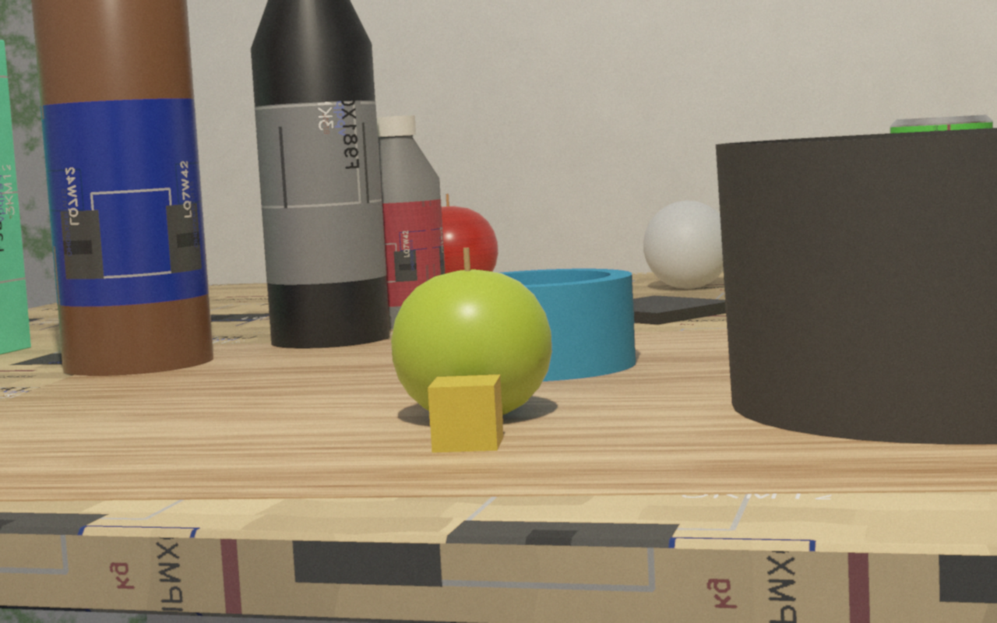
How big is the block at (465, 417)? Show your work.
True size ≈ 3.0 cm
Opposite edges: (463, 376), (467, 451)
Size in the image = sqrt((467 - 463)^2 + (451 - 376)^2) = 75 px
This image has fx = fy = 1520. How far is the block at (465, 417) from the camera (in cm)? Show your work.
Distance from the camera = focal length * true size / size in the image = 1520 * 3.0 / 75 = 60.8 cm
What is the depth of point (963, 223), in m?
0.555
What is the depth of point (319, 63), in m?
0.918
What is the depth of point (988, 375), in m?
0.561
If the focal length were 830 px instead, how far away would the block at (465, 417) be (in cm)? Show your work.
Distance from the camera = focal length * true size / size in the image = 830 * 3.0 / 75 = 33.2 cm
